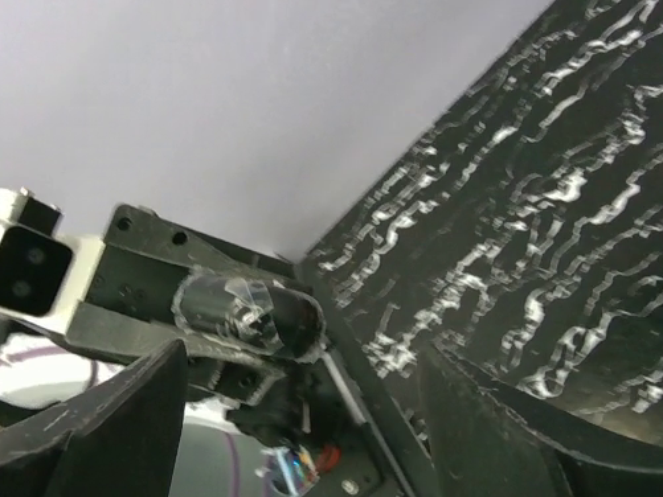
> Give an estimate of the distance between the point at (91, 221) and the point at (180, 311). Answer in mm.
566 mm
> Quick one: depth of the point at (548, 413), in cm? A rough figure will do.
9 cm
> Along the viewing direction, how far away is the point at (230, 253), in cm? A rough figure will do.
27 cm
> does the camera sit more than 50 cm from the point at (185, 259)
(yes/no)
no
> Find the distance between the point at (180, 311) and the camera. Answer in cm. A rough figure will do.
20 cm
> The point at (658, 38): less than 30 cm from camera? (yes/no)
no
